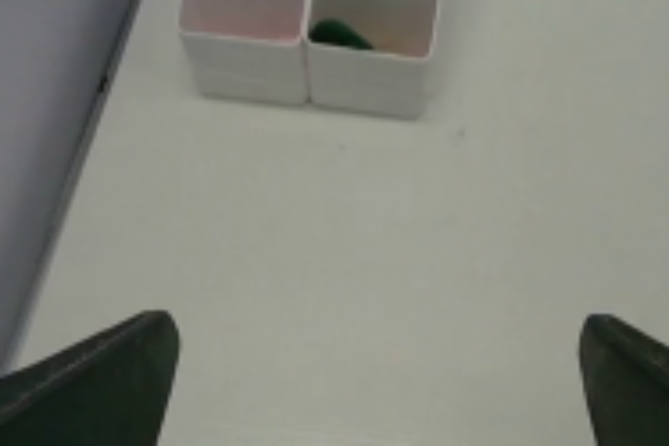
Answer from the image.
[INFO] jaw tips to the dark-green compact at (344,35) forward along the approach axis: 38 centimetres
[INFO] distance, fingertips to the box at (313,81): 42 centimetres
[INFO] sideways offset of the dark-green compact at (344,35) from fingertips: 4 centimetres left
